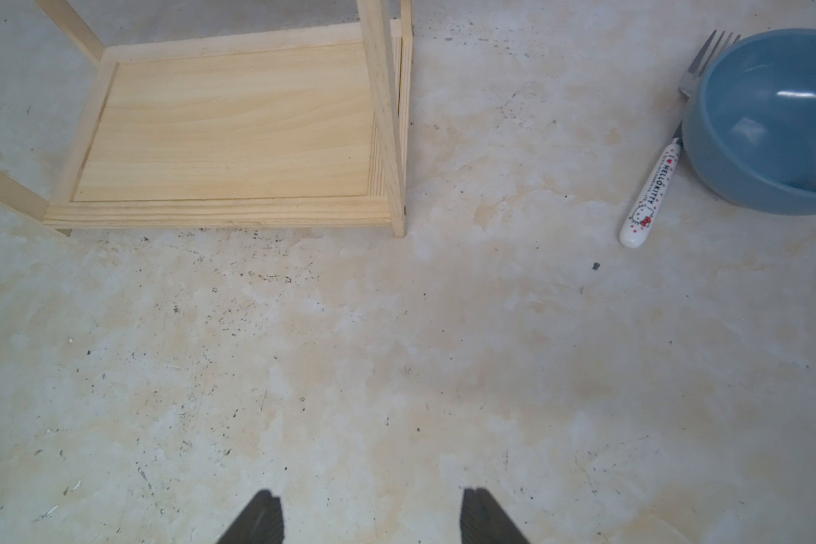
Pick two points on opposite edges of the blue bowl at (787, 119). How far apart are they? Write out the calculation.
Actual size ~ 11.8 cm
Edge pixels: (787, 29), (787, 213)
Size in the image = 213 - 29 = 184 px
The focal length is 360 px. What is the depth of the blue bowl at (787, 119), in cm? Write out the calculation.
Distance from the camera = focal length * actual size / size in the image = 360 * 11.8 / 184 = 23.1 cm
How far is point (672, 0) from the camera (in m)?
0.297
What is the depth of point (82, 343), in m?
0.284
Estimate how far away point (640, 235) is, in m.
0.238
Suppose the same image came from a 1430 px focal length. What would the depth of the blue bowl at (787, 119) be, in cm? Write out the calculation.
Distance from the camera = focal length * actual size / size in the image = 1430 * 11.8 / 184 = 91.7 cm
